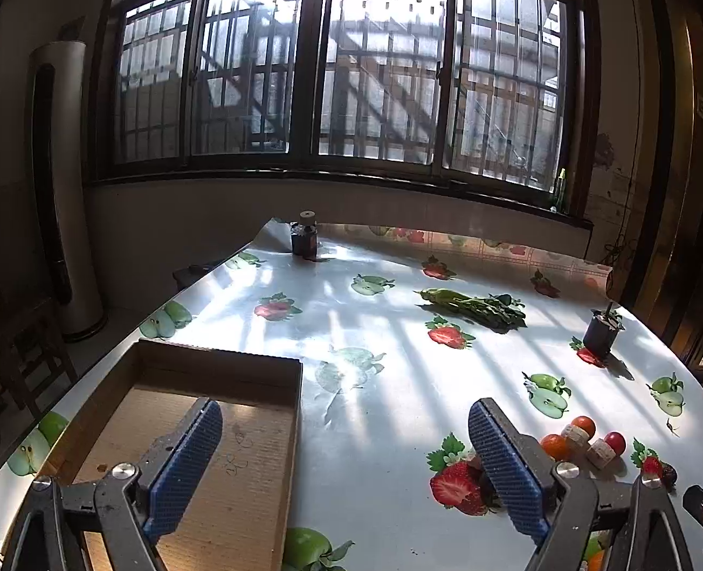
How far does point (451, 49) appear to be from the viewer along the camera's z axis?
1.16 metres

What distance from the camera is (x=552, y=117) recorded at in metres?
1.20

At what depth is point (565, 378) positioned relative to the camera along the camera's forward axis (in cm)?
39.4

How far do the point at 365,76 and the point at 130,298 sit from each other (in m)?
1.81

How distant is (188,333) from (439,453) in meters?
0.36

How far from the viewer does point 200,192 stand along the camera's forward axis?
142.9 cm

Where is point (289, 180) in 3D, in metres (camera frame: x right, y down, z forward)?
(-0.266, -0.456, 1.366)

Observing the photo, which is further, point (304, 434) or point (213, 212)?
point (213, 212)

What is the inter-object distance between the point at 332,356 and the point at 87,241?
1.88m

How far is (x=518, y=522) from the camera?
0.06 meters

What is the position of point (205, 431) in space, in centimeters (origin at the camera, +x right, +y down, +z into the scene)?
(-4.8, 4.7, 9.3)

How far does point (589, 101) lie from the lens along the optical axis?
3.360ft

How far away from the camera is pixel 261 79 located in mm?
1342

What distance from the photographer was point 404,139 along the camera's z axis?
54.88 inches

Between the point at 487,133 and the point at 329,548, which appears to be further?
the point at 487,133

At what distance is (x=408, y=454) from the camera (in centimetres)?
28.0

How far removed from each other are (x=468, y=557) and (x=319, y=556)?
116 millimetres

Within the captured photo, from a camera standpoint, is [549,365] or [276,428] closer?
[276,428]

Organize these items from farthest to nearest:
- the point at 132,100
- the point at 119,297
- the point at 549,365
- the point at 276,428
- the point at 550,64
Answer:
the point at 119,297, the point at 132,100, the point at 550,64, the point at 549,365, the point at 276,428

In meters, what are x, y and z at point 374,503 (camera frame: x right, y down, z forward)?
(0.020, 0.178, 0.229)

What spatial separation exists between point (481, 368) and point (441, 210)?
1038mm

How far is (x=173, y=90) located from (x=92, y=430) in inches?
71.39

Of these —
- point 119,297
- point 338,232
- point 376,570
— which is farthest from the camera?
point 119,297
